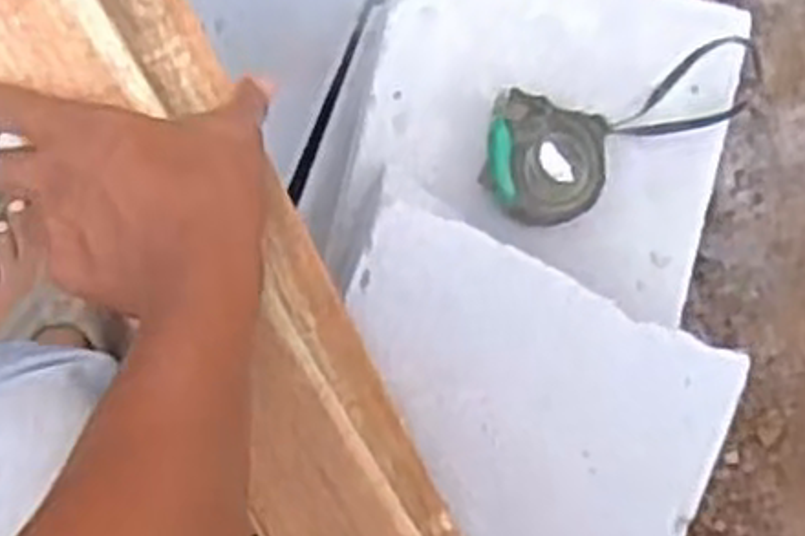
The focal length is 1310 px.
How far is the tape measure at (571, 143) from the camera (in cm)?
70.8
